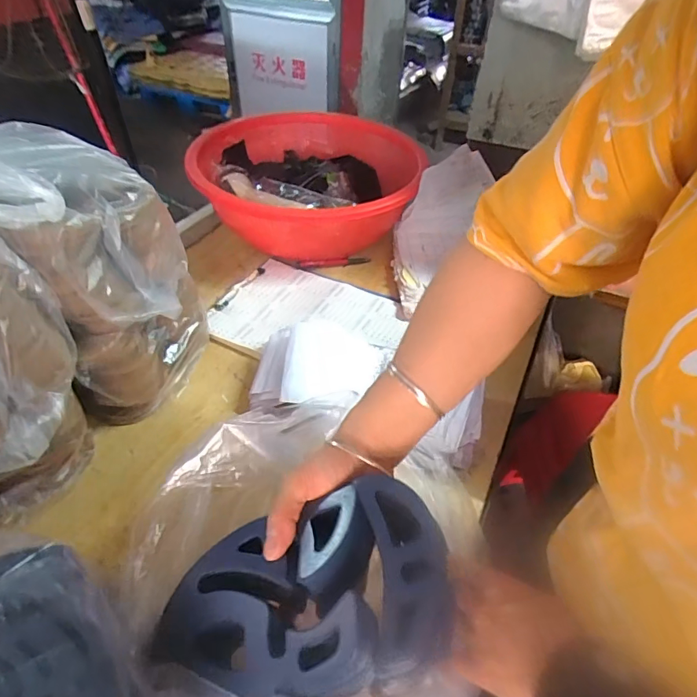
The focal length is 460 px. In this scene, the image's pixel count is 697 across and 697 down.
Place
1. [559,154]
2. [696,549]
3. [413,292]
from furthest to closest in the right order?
[413,292] → [559,154] → [696,549]

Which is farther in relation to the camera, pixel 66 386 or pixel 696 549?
pixel 66 386

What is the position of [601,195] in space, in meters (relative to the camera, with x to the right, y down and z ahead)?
(0.133, -0.080, 0.244)

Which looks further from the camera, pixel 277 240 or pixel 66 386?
pixel 277 240

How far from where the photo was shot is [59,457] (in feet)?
1.507

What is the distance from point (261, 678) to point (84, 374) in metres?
0.339

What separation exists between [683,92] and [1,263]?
1.528 ft

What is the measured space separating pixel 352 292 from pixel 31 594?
0.561m

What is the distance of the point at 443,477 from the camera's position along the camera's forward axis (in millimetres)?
506

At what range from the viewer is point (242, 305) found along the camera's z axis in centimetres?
70.9

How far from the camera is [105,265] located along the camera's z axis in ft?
1.551

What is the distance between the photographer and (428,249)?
0.839 m

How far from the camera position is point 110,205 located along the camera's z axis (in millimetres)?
458

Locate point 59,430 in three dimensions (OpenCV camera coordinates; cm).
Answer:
(-27.1, 7.7, 43.5)

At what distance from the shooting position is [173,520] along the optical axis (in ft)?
1.230

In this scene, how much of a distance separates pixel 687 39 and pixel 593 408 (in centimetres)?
80.0

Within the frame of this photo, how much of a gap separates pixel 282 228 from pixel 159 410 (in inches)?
12.51

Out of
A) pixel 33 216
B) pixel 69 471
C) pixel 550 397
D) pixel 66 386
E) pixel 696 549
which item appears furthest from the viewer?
pixel 550 397

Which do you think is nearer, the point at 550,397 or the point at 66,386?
the point at 66,386

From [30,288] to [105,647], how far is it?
0.296m

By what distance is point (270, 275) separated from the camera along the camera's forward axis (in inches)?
30.53

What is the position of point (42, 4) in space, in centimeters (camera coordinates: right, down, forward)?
(-78.8, -88.6, 119.6)

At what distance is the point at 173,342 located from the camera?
0.568 metres
